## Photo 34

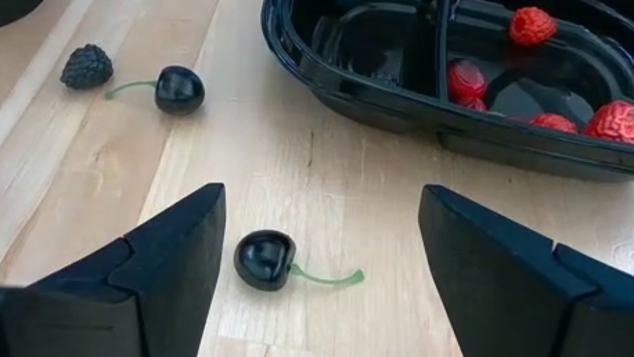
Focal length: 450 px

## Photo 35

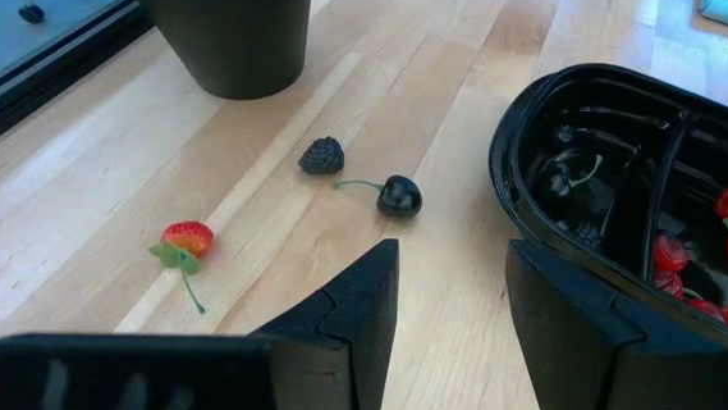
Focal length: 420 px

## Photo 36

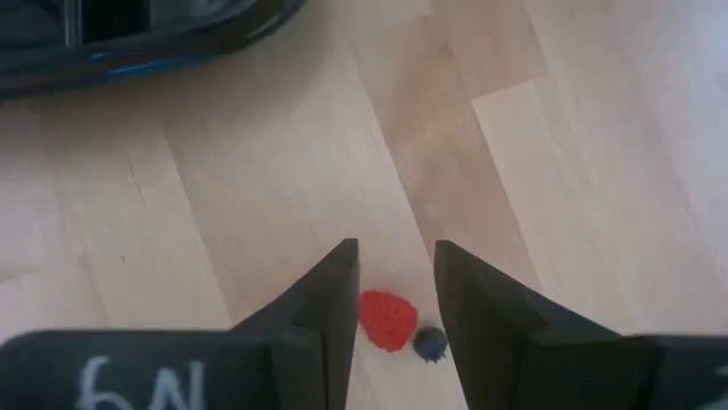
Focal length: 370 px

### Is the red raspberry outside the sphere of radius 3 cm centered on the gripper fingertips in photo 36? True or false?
true

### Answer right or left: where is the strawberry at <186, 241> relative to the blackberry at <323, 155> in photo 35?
left

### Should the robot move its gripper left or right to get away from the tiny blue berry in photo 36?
left

